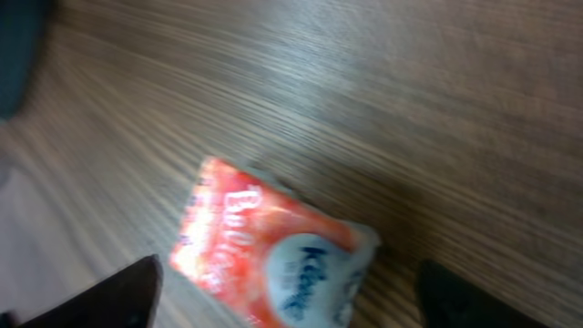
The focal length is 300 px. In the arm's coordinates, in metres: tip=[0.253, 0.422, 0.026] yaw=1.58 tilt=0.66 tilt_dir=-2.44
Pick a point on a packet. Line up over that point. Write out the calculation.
Packet: pixel (278, 259)
Spot straight below the gripper: (288, 271)
Error right in the image ≈ -0.004 m
Error up in the image ≈ 0.004 m
Image right, in the arm's axes = (cos(yaw), sin(yaw)) = (cos(1.58), sin(1.58)) = (-0.009, 1.000)
Image up, in the arm's axes = (-sin(yaw), cos(yaw)) = (-1.000, -0.009)
Move = error right · image right + error up · image up = -0.004 · (-0.009, 1.000) + 0.004 · (-1.000, -0.009) = (-0.004, -0.004) m
Target = tip + move = (0.253, 0.422) + (-0.004, -0.004) = (0.249, 0.418) m
Distance to move = √((-0.004)² + (-0.004)²) = 0.006 m
Lined up already (within 0.02 m)? 0.006 < 0.02, so yes
